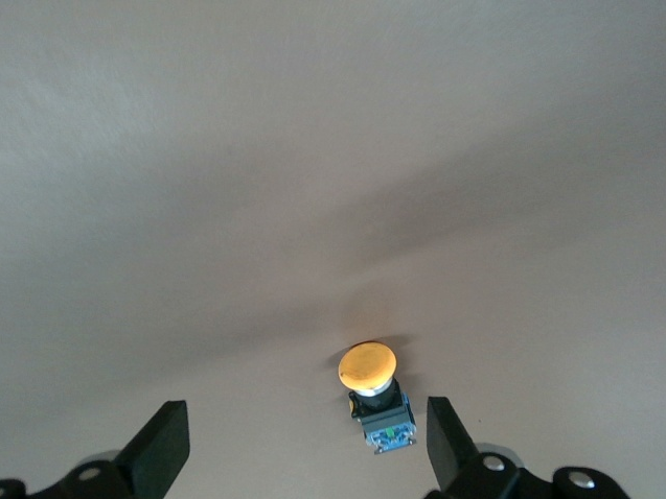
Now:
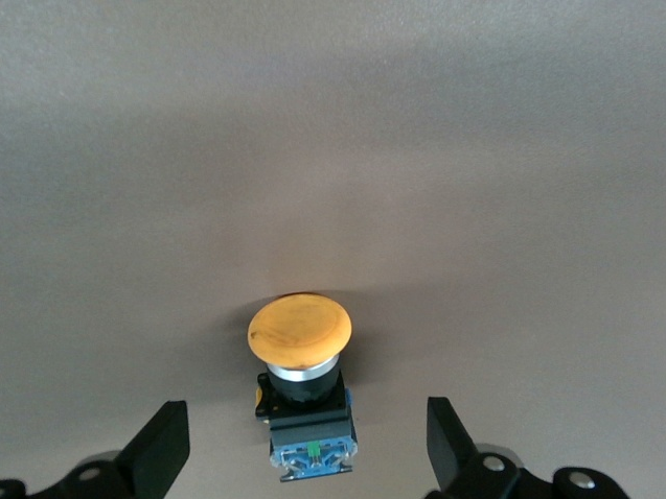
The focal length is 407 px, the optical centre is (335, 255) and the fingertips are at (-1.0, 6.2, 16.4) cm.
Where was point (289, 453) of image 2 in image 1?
[375, 436]
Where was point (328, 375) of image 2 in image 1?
[388, 389]
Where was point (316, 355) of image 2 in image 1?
[377, 381]
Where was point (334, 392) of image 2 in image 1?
[394, 398]
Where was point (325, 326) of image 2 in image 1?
[380, 363]
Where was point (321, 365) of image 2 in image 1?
[382, 386]
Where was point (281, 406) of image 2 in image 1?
[365, 410]
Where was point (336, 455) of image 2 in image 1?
[404, 434]
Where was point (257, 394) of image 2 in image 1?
[350, 404]
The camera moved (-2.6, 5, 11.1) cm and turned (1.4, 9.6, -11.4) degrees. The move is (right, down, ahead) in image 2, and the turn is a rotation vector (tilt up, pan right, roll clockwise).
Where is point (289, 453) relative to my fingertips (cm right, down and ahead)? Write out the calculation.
In image 1: (375, 436)
Lens distortion: small
With the camera's turn undone = (375, 436) rotated by (-1.4, -9.6, 11.4) degrees = (269, 447)
Shift in x = 269 - 289 = -20 px
Pixels from centre = 269 - 335 = -66 px
Depth = (focal length · move right - pixels from centre · move ahead) / shift = (407 · (-2.6) - (-66) · 11.1) / (-20) = (-1058.2 - (-732.6)) / (-20) = -325.6 / (-20) = 16.3 cm
Right of the camera = (x - centre x) · depth / focal length = (289 - 335) · 16.3 / 407 = -1.8 cm
Down from the camera = (y - centre y) · depth / focal length = (453 - 255) · 16.3 / 407 = 7.9 cm
From the fingertips = (right, down, depth) - fingertips = (-1.8, 7.9, 16.3) - (-1.0, 6.2, 16.4) = (-0.8, 1.7, -0.1) cm
Between the fingers? no
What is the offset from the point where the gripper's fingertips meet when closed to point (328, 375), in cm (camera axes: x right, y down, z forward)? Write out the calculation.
In image 1: (388, 389)
Lens distortion: small
With the camera's turn undone = (388, 389) rotated by (-1.4, -9.6, 11.4) degrees = (291, 401)
Shift in x = 291 - 328 = -37 px
Pixels from centre = 291 - 335 = -44 px
Depth = (focal length · move right - pixels from centre · move ahead) / shift = (407 · (-2.6) - (-44) · 11.1) / (-37) = (-1058.2 - (-488.4)) / (-37) = -569.8 / (-37) = 15.4 cm
Right of the camera = (x - centre x) · depth / focal length = (328 - 335) · 15.4 / 407 = -0.3 cm
Down from the camera = (y - centre y) · depth / focal length = (375 - 255) · 15.4 / 407 = 4.5 cm
From the fingertips = (right, down, depth) - fingertips = (-0.3, 4.5, 15.4) - (-1.0, 6.2, 16.4) = (0.7, -1.7, -1.0) cm
Between the fingers? maybe
